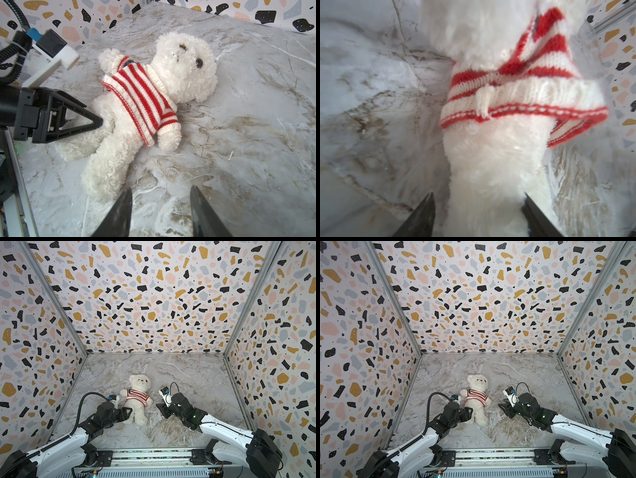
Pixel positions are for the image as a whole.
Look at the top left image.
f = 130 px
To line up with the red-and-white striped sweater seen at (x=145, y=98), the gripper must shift left.
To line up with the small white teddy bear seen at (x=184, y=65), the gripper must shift right.
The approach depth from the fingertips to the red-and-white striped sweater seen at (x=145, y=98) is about 5.9 in.
